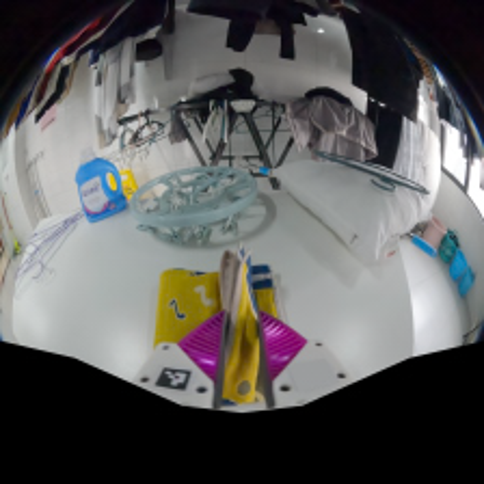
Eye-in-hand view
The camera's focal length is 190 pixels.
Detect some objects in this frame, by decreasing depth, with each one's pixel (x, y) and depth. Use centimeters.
1. yellow package: [128, 182]; 128.4 cm
2. gray garment: [176, 135]; 105.6 cm
3. black garment: [323, 91]; 83.7 cm
4. gray garment: [318, 124]; 77.0 cm
5. blue detergent bottle: [98, 182]; 40.0 cm
6. white pillow: [370, 221]; 27.3 cm
7. yellow package: [186, 299]; 22.7 cm

